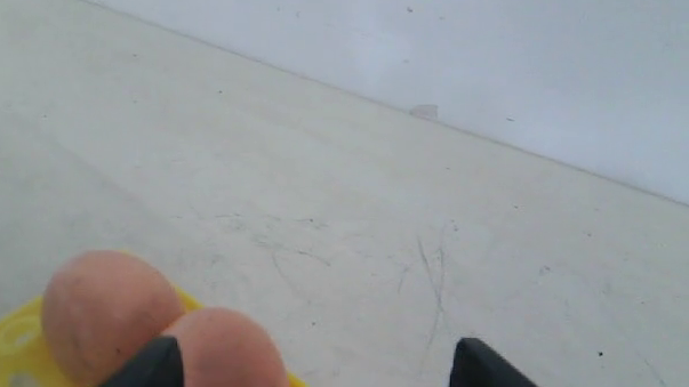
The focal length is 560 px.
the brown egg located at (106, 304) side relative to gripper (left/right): Left
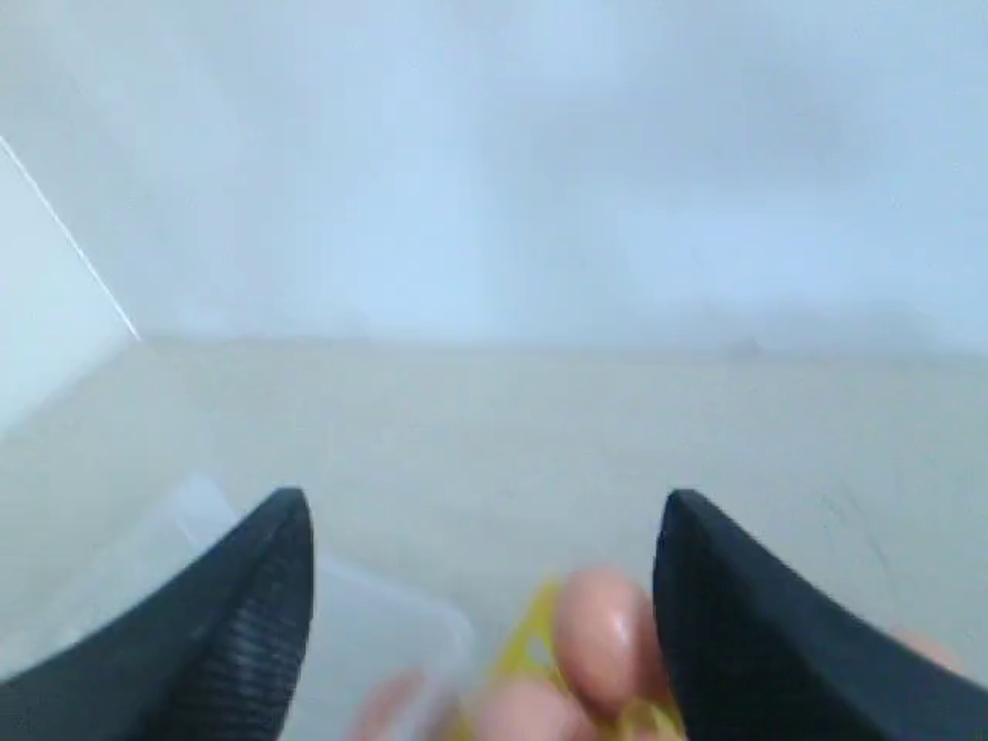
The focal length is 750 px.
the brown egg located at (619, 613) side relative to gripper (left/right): Right
